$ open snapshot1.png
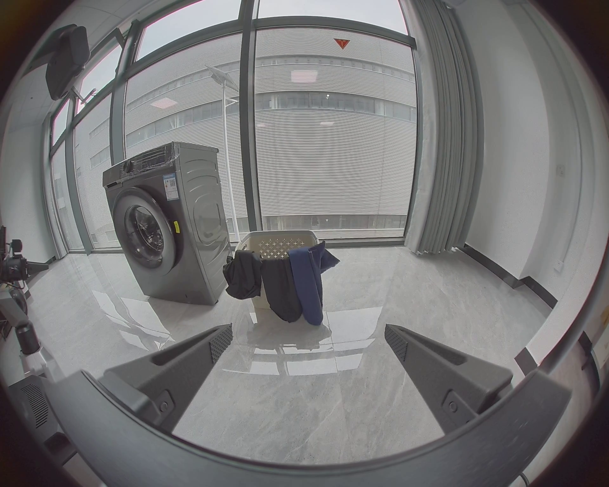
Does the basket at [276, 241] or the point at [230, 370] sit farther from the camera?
The basket at [276, 241]
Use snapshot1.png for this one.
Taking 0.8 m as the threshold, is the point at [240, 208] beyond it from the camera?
Yes
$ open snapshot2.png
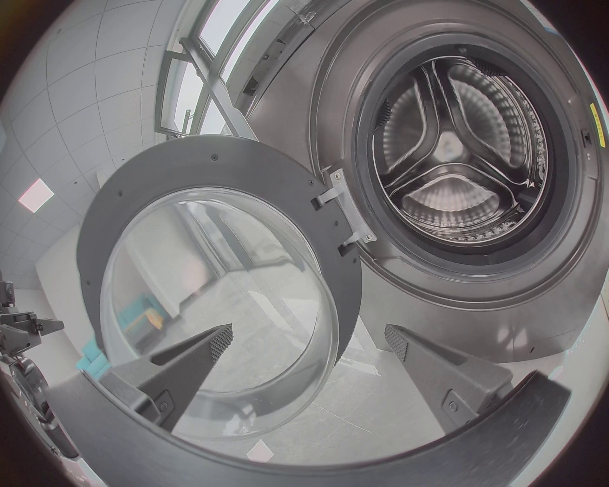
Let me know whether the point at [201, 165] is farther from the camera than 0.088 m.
Yes
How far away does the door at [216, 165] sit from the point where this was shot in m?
Approx. 0.16 m
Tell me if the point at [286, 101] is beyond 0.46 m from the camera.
No
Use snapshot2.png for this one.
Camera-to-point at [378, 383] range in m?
Approx. 0.36 m
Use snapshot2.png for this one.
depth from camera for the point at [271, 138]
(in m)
Approx. 0.27 m
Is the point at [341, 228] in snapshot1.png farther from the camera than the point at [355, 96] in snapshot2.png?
Yes
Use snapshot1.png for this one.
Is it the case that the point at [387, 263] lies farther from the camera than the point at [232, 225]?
No
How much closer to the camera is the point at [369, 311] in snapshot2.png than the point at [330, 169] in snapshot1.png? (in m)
0.92 m
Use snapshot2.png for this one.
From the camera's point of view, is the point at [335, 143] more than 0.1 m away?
Yes
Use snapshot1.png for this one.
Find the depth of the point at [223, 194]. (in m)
Approx. 1.28 m
